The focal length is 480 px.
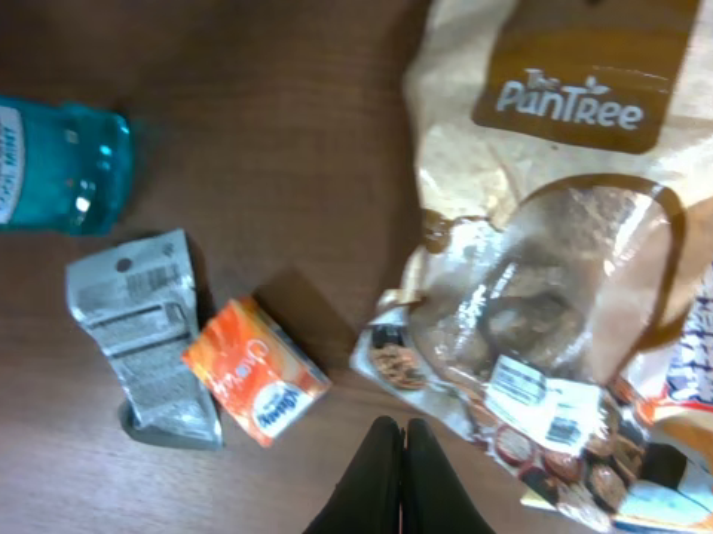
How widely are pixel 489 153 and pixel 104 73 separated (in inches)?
10.23

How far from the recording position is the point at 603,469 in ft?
0.679

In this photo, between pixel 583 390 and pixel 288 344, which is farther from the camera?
pixel 288 344

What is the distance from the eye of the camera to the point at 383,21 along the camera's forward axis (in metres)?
0.259

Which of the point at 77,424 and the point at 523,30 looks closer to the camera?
the point at 523,30

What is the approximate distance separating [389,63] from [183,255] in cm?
17.0

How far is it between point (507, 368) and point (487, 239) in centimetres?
5.5

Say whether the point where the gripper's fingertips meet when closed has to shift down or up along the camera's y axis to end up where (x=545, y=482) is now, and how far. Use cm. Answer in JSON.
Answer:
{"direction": "down", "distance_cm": 6.8}

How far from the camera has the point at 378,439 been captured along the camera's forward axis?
0.082 metres

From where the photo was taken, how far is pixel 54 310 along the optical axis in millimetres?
356

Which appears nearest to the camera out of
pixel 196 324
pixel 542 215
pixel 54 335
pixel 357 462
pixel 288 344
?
pixel 357 462

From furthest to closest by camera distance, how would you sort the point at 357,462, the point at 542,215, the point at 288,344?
the point at 288,344, the point at 542,215, the point at 357,462

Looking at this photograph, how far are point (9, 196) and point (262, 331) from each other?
140mm

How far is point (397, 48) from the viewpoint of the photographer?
0.848 feet

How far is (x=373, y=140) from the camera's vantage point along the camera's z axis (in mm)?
269

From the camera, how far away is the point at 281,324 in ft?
0.987

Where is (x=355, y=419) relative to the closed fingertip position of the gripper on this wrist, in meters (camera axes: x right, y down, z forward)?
(-0.008, 0.058, 0.199)

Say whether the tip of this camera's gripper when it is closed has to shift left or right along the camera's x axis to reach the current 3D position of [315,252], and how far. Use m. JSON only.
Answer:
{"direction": "left", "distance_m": 0.032}

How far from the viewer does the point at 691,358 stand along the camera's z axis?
0.198 m

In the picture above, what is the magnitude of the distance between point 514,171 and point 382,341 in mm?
104

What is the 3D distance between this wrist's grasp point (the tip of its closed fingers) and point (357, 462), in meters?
0.023

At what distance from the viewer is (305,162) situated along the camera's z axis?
11.15 inches

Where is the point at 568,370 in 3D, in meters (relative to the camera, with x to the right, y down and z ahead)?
(0.085, 0.041, 0.187)

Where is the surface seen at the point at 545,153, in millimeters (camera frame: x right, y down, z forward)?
(74, -44, 181)

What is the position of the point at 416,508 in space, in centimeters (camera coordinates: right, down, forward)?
(0.8, 3.1, 6.2)

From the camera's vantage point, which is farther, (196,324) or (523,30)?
(196,324)

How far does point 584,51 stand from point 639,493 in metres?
0.187
